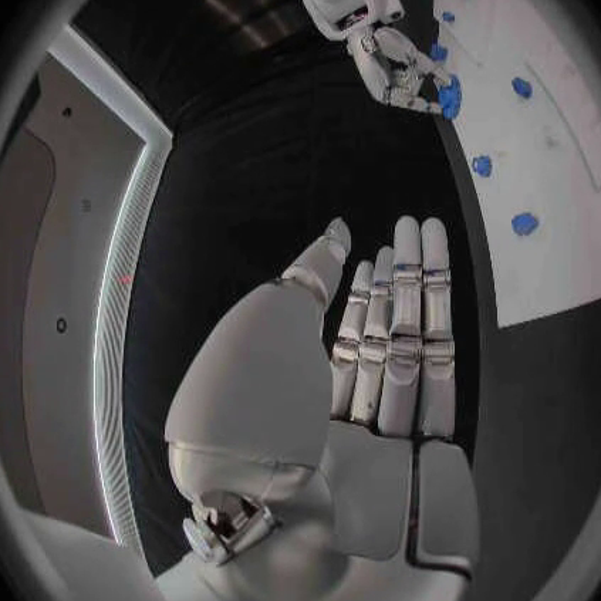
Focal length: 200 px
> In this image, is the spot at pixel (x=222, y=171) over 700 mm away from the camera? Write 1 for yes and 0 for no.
1
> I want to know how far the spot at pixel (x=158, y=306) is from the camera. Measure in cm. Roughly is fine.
Around 89 cm.
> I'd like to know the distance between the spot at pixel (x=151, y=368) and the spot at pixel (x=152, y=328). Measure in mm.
About 170 mm, straight-line.
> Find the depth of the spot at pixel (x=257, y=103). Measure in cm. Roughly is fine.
Around 106 cm.
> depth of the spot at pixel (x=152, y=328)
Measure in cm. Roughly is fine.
About 87 cm from the camera.
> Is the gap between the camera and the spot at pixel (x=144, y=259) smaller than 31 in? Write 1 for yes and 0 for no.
0
